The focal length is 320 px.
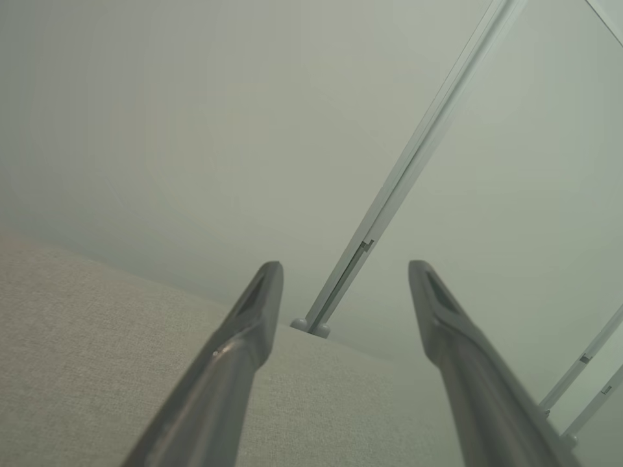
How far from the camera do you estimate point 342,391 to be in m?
0.40

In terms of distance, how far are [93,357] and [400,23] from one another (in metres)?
0.76

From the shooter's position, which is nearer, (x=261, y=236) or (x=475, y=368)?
(x=475, y=368)

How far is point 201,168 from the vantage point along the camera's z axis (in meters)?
0.69

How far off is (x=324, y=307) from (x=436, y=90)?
1.976ft

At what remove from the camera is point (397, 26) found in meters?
0.65

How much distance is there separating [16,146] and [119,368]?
1.883 ft

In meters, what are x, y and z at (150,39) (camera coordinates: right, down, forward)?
(-0.285, -0.348, 0.609)

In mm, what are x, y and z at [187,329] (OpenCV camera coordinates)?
(-141, 111, 381)

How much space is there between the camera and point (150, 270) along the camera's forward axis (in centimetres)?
73.2

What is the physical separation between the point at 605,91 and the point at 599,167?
0.21m

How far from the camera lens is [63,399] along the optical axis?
0.24 meters

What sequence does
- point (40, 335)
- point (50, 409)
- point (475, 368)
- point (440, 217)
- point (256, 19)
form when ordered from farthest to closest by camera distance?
point (440, 217) > point (256, 19) > point (40, 335) > point (50, 409) > point (475, 368)

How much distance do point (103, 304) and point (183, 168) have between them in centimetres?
38.8

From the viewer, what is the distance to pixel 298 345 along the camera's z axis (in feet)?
1.53

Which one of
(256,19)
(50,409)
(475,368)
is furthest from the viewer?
(256,19)

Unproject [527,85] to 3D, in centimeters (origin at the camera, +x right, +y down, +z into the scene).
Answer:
(53.6, -37.2, 73.0)

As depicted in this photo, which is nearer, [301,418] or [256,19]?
[301,418]

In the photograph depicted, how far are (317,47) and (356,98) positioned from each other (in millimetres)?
125

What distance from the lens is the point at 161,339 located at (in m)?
0.35

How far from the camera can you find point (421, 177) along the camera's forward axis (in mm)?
773

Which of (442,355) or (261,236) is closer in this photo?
(442,355)

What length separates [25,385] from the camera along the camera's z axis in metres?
0.24
